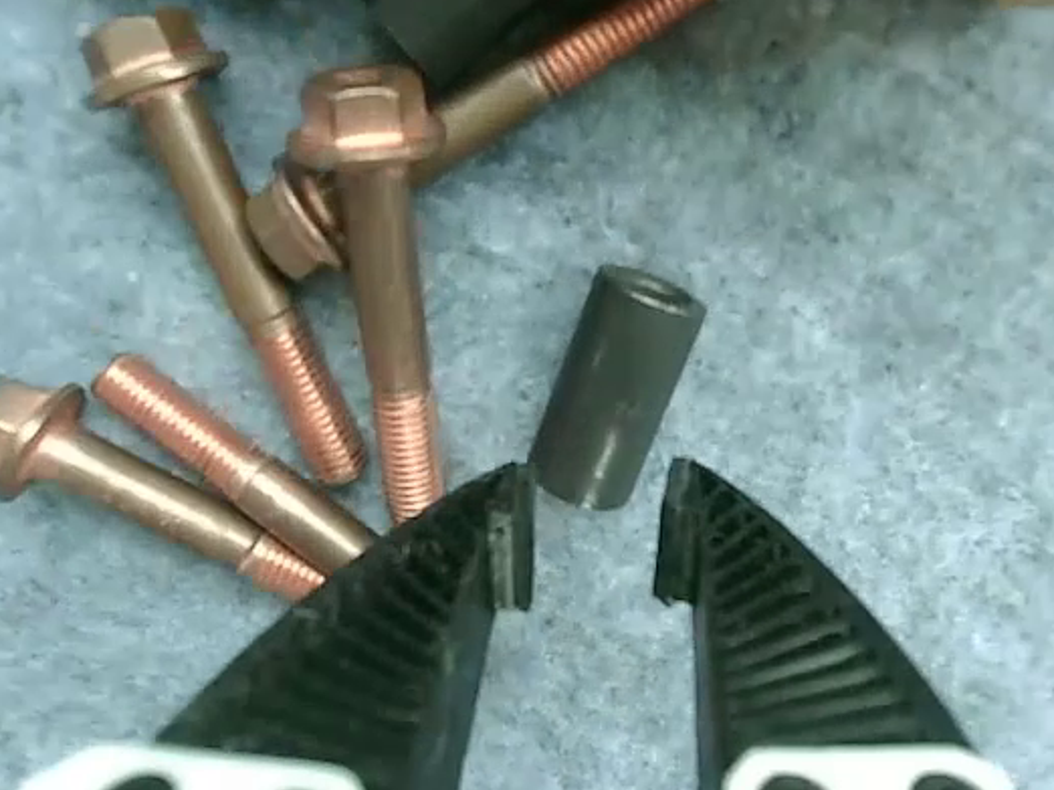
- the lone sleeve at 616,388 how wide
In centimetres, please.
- 1.7 cm
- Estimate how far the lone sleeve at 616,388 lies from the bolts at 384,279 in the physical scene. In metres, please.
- 0.037 m
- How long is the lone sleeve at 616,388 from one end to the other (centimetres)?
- 3.7 cm
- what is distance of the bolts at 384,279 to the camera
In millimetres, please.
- 129 mm
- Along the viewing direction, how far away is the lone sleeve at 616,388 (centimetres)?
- 13.4 cm
